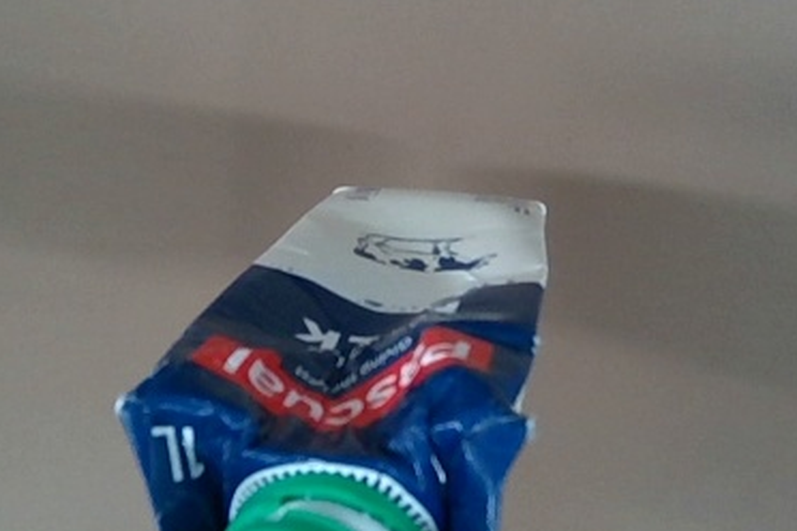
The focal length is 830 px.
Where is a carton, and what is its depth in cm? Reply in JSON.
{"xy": [356, 362], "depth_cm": 15.3}
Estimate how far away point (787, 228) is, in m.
0.413
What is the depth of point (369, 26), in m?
0.394
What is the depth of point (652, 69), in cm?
38.7
